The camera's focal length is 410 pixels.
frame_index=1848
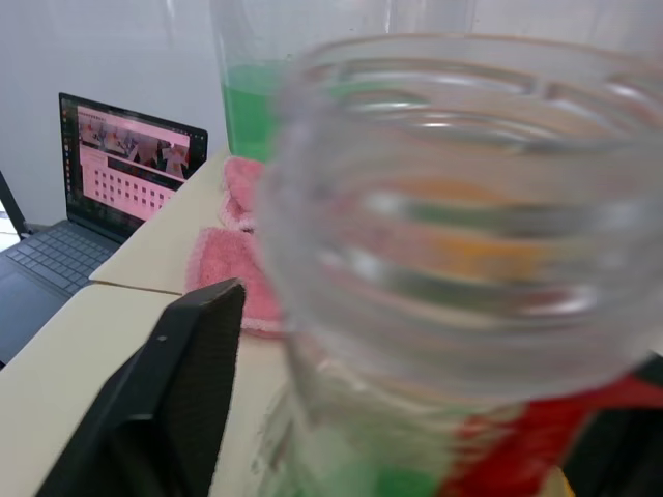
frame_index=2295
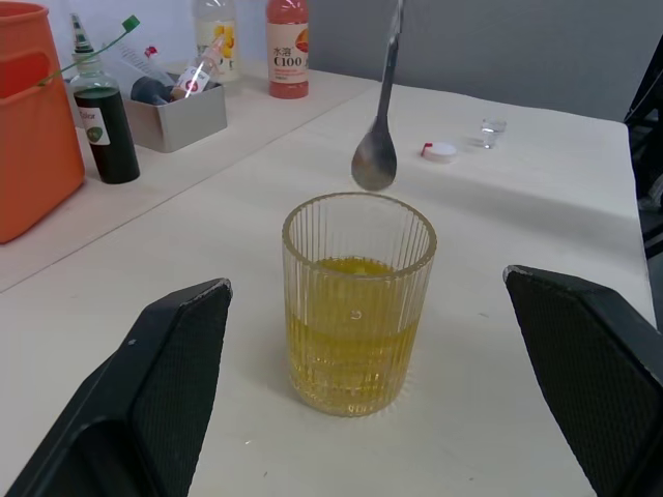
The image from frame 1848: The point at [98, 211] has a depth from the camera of 32.0 inches.
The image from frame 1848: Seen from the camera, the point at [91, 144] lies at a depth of 29.2 inches.
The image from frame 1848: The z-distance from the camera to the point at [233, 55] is 14.0 inches.
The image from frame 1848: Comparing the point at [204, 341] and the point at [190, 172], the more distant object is the point at [190, 172].
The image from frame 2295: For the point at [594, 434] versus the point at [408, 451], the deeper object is the point at [408, 451].
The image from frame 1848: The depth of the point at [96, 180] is 30.5 inches.
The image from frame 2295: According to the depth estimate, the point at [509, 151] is 19.4 inches from the camera.
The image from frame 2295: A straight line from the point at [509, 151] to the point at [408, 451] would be 16.1 inches long.
